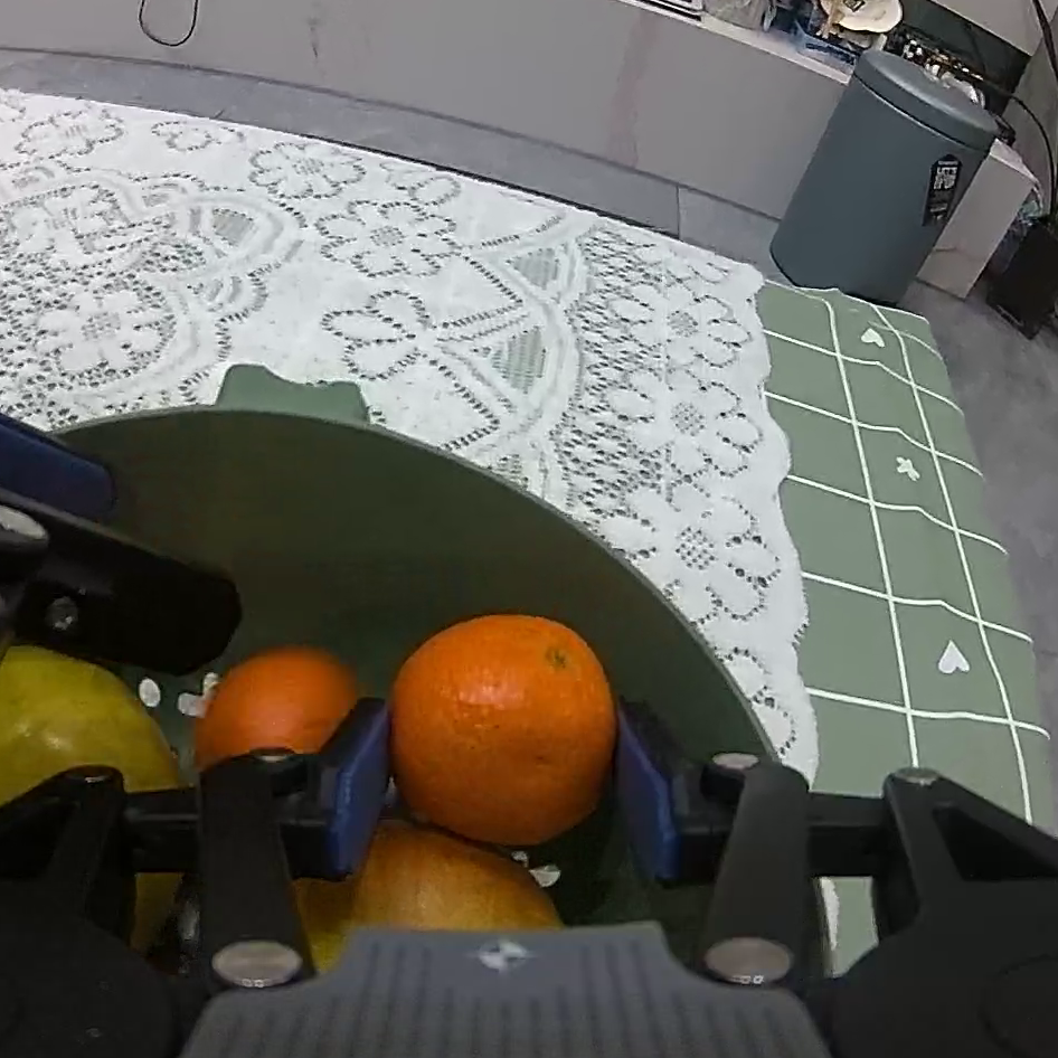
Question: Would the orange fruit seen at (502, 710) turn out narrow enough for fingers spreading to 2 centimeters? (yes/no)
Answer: No.

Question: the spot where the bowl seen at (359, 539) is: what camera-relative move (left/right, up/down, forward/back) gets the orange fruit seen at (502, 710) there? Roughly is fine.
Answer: Left by 3 centimeters; up by 3 centimeters; forward by 4 centimeters.

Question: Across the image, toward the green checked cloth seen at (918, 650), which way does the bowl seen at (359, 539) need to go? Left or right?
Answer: Right.

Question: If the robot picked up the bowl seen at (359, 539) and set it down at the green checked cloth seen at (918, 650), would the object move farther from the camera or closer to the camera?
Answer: Farther.

